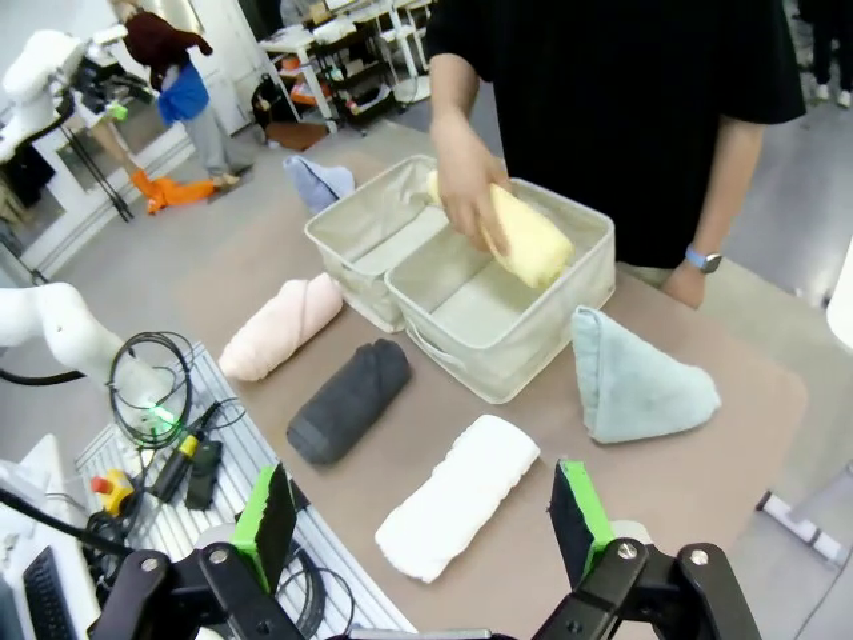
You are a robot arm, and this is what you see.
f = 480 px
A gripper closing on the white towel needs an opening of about 9 centimeters.
